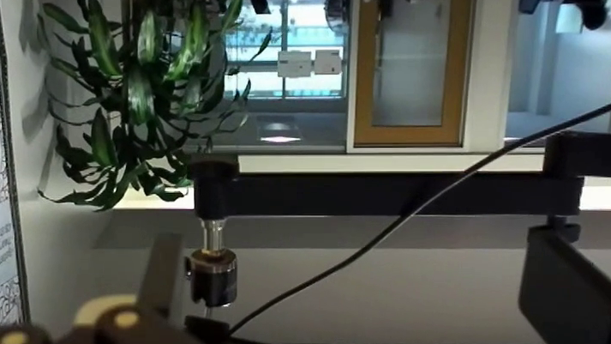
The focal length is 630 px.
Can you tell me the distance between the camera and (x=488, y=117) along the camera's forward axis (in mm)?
4994

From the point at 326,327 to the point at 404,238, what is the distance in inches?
24.82

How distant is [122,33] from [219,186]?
6.924 feet

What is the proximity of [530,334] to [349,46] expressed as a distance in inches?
97.55

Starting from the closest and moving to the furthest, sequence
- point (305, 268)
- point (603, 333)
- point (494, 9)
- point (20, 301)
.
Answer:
point (603, 333), point (20, 301), point (305, 268), point (494, 9)

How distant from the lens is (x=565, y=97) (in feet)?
16.904

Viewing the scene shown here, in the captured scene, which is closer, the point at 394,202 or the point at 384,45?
the point at 394,202

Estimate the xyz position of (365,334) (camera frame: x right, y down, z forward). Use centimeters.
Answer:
(31.3, 86.6, 339.6)

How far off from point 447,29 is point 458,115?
25.58 inches

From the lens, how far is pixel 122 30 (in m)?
2.334

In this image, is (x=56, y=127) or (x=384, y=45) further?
(x=384, y=45)

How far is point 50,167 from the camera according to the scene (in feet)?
8.228

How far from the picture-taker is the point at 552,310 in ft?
0.500

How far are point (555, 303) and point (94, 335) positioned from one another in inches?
4.05

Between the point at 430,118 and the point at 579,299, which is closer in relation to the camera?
the point at 579,299

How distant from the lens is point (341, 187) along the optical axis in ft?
1.319

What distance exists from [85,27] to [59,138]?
51.4 centimetres

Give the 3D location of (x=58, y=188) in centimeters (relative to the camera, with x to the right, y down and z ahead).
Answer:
(-104.9, 6.8, 257.5)

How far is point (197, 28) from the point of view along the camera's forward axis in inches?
85.17

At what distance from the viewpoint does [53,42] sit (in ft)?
7.884

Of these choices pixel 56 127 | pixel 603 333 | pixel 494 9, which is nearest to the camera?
pixel 603 333

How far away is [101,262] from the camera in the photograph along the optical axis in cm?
314.3

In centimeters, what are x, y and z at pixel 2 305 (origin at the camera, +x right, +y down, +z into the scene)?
(-102.3, 45.2, 201.4)
